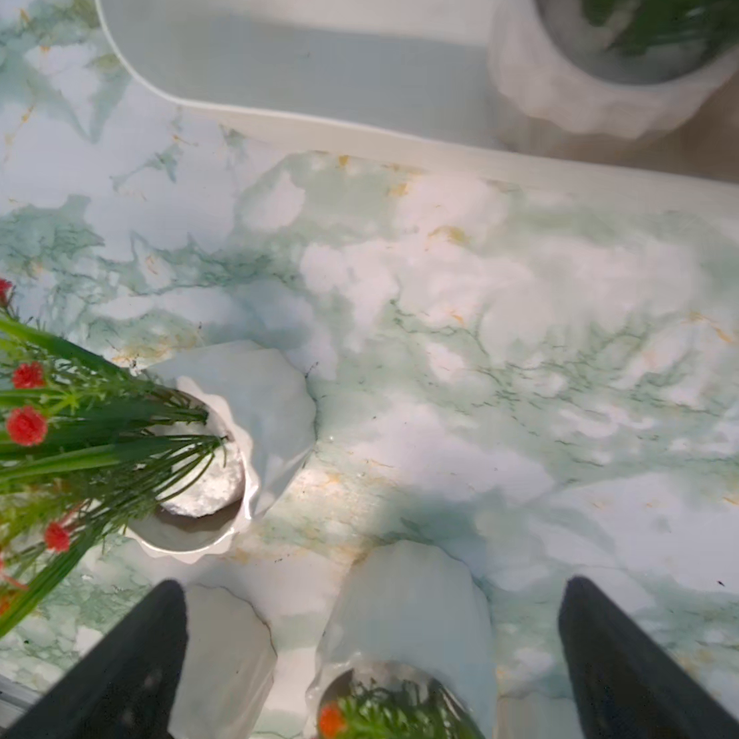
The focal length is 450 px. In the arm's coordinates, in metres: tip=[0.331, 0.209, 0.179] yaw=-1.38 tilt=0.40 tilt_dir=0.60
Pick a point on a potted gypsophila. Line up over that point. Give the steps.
Potted gypsophila: pixel (53, 454)
Where the gripper would land: (406, 417)
Offset right in the picture ≈ -0.113 m
Offset up in the picture ≈ 0.012 m (as if seen from straight overhead; perspective puts the point's pixel below the landing spot)
Picture right, in the arm's axes = (cos(yaw), sin(yaw)) = (cos(-1.38), sin(-1.38)) = (0.190, -0.982)
Picture up, in the arm's axes = (-sin(yaw), cos(yaw)) = (0.982, 0.190)
Move = offset right · picture right + offset up · picture up = -0.113 · (0.190, -0.982) + 0.012 · (0.982, 0.190) = (-0.010, 0.113) m
Target = tip + move = (0.331, 0.209) + (-0.010, 0.113) = (0.321, 0.322) m
Length of the move = √((-0.010)² + 0.113²) = 0.113 m
Lined up before moving (within 0.02 m)? 0.113 ≥ 0.02, so no
